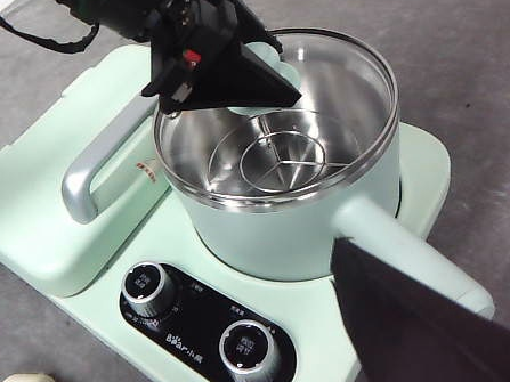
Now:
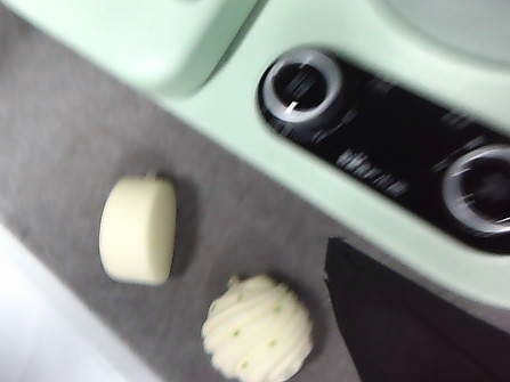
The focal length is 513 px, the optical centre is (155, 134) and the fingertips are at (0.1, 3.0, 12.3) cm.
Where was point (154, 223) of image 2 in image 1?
out of view
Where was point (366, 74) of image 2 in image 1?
[189, 279]
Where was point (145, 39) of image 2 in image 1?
[50, 248]
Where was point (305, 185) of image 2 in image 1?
[144, 361]
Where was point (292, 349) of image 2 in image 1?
out of view
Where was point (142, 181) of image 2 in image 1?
[30, 375]
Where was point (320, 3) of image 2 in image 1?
[167, 237]
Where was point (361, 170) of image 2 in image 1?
[177, 347]
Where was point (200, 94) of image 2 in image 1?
[82, 293]
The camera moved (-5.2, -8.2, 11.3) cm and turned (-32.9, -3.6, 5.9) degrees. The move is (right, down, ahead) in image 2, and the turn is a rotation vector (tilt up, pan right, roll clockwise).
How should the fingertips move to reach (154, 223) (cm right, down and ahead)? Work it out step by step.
In image 1: out of view, so can't triangulate
Depth ≈ 29.9 cm
Right of the camera = (x - centre x) · depth / focal length = (154 - 155) · 29.9 / 513 = -0.1 cm
Down from the camera = (y - centre y) · depth / focal length = (223 - 134) · 29.9 / 513 = 5.2 cm
From the fingertips = (right, down, depth) - fingertips = (-0.1, 5.2, 29.9) - (0.1, 3.0, 12.3) = (-0.2, 2.2, 17.6) cm
Between the fingers? no
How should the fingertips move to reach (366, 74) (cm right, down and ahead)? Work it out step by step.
In image 1: (189, 279)
Lens distortion: small
Without the rotation = (189, 279) rotated by (32.9, 3.6, -5.9) degrees = (222, -30)
Parallax in x = 222 - 366 = -144 px
Pixels from centre = 222 - 155 = 67 px
Depth = (focal length · move right - pixels from centre · move ahead) / parallax = (513 · (-5.2) - 67 · 11.3) / (-144) = (-2667.6 - 757.1) / (-144) = -3424.7 / (-144) = 23.8 cm
Right of the camera = (x - centre x) · depth / focal length = (366 - 155) · 23.8 / 513 = 9.8 cm
Down from the camera = (y - centre y) · depth / focal length = (74 - 134) · 23.8 / 513 = -2.8 cm
From the fingertips = (right, down, depth) - fingertips = (9.8, -2.8, 23.8) - (0.1, 3.0, 12.3) = (9.7, -5.8, 11.5) cm
Between the fingers? no
